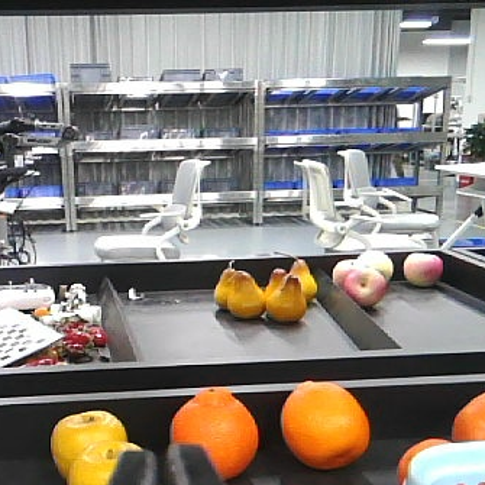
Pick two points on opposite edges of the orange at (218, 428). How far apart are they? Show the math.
True size ≈ 9.0 cm
Edge pixels: (184, 404), (254, 454)
Apparent size = √((254 - 184)² + (454 - 404)²) = 86 px
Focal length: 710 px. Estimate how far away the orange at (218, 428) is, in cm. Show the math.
Depth = focal length · true size / apparent size = 710 · 9.0 / 86 = 74.3 cm
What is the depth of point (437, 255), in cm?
159.6
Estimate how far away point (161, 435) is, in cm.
82.2
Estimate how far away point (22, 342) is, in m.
1.10
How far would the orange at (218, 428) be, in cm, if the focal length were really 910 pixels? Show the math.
Depth = focal length · true size / apparent size = 910 · 9.0 / 86 = 95.2 cm
